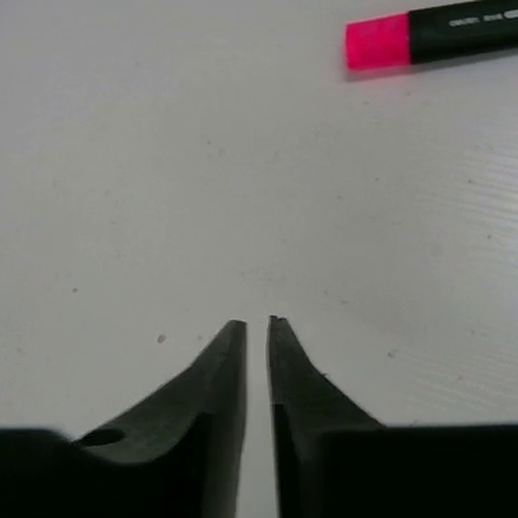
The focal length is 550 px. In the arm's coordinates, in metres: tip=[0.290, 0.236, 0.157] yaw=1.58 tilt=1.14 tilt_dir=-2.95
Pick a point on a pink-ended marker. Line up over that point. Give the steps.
Pink-ended marker: pixel (496, 24)
Where the gripper would land: (368, 354)
Offset right in the image ~ 0.071 m
Offset up in the image ~ 0.147 m
Image right, in the arm's axes = (cos(yaw), sin(yaw)) = (cos(1.58), sin(1.58)) = (-0.009, 1.000)
Image up, in the arm's axes = (-sin(yaw), cos(yaw)) = (-1.000, -0.009)
Move = offset right * image right + offset up * image up = 0.071 * (-0.009, 1.000) + 0.147 * (-1.000, -0.009) = (-0.148, 0.070) m
Target = tip + move = (0.290, 0.236) + (-0.148, 0.070) = (0.142, 0.306) m
Distance to move = sqrt((-0.148)**2 + 0.070**2) = 0.164 m
Already lined up (within 0.02 m)? 0.164 >= 0.02, so no
